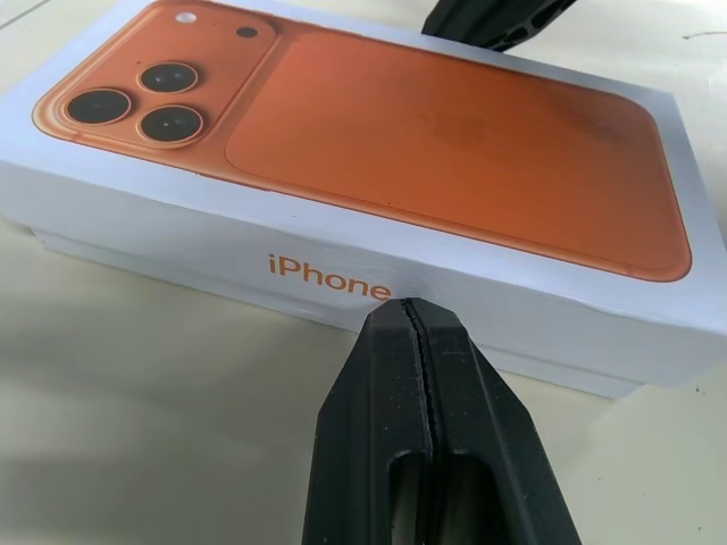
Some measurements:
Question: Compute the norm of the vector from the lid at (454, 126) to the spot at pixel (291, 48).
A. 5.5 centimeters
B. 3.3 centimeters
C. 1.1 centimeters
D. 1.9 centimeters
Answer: A. 5.5 centimeters

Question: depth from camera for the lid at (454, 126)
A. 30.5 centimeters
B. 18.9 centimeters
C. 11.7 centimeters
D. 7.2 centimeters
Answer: C. 11.7 centimeters

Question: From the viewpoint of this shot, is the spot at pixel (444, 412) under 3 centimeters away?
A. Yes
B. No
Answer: B. No

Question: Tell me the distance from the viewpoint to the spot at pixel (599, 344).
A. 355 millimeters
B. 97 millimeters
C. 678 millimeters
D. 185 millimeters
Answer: B. 97 millimeters

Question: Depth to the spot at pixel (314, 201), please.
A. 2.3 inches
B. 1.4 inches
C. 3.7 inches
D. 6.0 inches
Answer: C. 3.7 inches

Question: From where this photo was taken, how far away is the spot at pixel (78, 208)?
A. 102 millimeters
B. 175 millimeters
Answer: A. 102 millimeters

